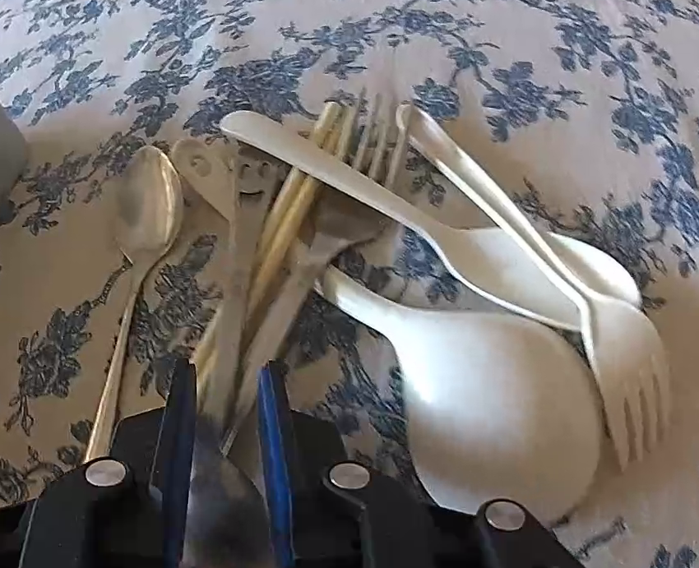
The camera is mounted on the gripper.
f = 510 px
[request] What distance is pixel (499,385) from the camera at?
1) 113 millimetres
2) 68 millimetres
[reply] 1)
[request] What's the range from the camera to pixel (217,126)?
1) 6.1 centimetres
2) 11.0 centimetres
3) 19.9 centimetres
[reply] 3)
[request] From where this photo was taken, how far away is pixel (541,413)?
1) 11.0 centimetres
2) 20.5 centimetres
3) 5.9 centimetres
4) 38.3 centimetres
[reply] 1)
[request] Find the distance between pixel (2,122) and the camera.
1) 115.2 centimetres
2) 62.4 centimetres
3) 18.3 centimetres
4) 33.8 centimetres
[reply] 3)
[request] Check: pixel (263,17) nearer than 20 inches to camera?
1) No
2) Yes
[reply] 2)
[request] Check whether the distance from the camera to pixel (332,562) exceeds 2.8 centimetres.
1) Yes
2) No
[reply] 1)
